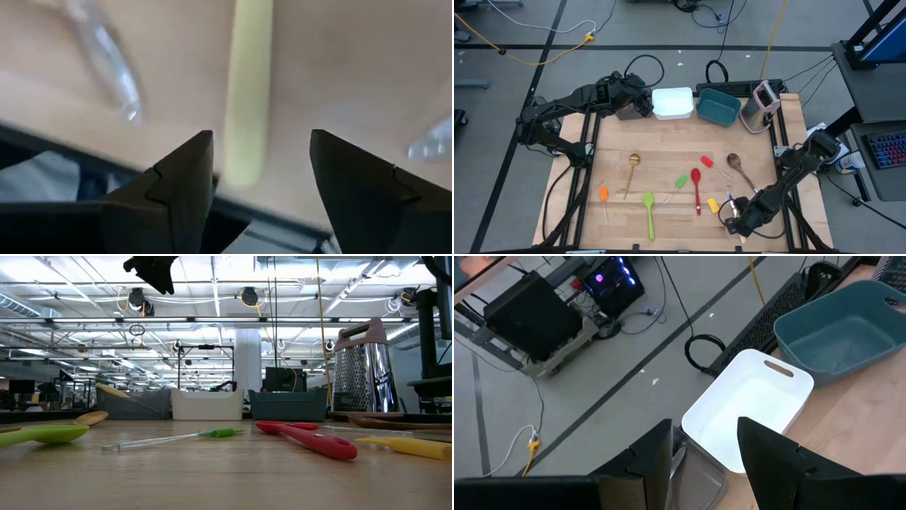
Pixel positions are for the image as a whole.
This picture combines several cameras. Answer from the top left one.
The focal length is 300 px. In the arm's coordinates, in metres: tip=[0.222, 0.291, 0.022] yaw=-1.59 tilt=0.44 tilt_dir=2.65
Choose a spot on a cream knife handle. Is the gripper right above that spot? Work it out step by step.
Cream knife handle: at (249, 61)
Spot straight below the gripper: (271, 90)
Error right in the image: about -0.010 m
Error up in the image: about 0.013 m
Image right, in the arm's axes = (cos(yaw), sin(yaw)) = (cos(-1.59), sin(-1.59)) = (-0.019, -1.000)
Image up, in the arm's axes = (-sin(yaw), cos(yaw)) = (1.000, -0.019)
Move = error right * image right + error up * image up = -0.010 * (-0.019, -1.000) + 0.013 * (1.000, -0.019) = (0.013, 0.010) m
Goal = tip + move = (0.222, 0.291) + (0.013, 0.010) = (0.235, 0.301) m
Length of the move = sqrt(0.013^2 + 0.010^2) = 0.016 m
Lined up (within 0.02 m)? 0.016 < 0.02, so yes
